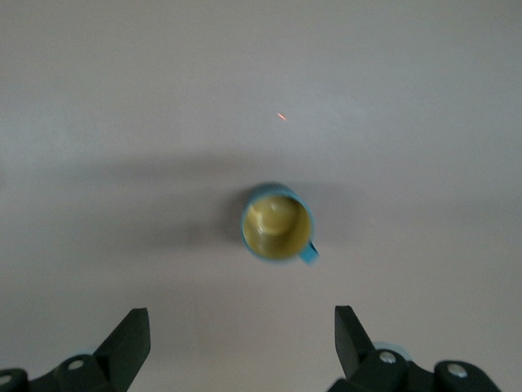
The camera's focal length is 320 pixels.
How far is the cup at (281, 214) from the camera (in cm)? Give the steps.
Physical size ≈ 10.3 cm
Opposite edges: (278, 261), (283, 184)
Size in pixels = √((283 − 278)² + (261 − 184)²) = 77 px
Distance = focal length × physical size / size in pixels = 320 × 10.3 / 77 = 42.8 cm
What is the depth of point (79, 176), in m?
0.439
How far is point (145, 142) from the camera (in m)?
0.431
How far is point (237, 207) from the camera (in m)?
0.448
